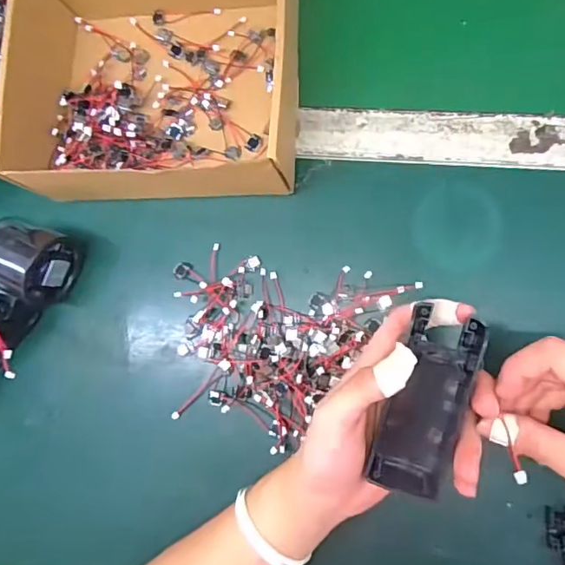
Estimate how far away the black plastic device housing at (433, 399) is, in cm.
30.4
